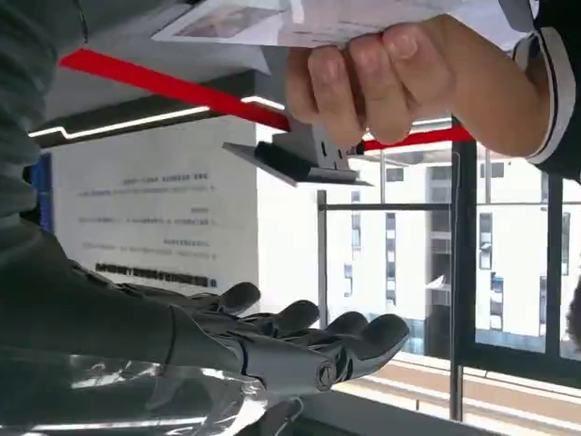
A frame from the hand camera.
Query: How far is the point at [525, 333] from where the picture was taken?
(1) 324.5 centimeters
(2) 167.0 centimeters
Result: 1
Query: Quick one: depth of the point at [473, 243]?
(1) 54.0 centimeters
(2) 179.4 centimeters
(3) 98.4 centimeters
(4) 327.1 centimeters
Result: 4
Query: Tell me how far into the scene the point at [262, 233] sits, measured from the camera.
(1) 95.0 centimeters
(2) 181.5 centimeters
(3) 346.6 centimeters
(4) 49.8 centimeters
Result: 3
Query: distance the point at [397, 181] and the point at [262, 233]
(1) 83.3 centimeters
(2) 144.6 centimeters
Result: 2
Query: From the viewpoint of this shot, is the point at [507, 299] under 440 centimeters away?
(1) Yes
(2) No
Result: 1
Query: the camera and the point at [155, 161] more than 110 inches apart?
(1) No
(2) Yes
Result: 2
